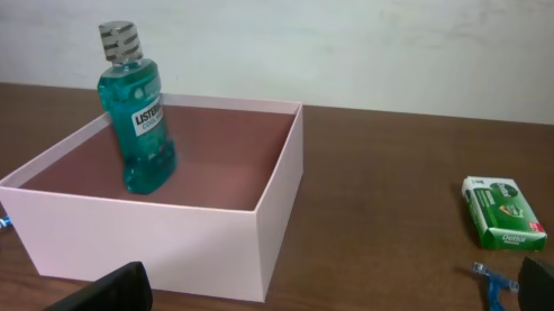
Right or left: which direction should I push the teal mouthwash bottle seen at 129,82 to widen its gap from the photo's centre line? -> left
From the camera's view, which side of the green packet seen at 506,222 faces away from the teal mouthwash bottle seen at 129,82, left or right, so a sideways reach there won't hit the teal mouthwash bottle seen at 129,82? -> right
If you slide a card upward over the picture from the bottom, which of the green packet seen at 506,222 or the teal mouthwash bottle seen at 129,82 disappears sooner? -> the green packet
If the camera wanted to lean toward the green packet seen at 506,222, which way would it lean, left or right? -> right
If the picture were mirrored top-to-bottom, would the teal mouthwash bottle seen at 129,82 then sit nearer the top edge than the green packet seen at 506,222? -> no
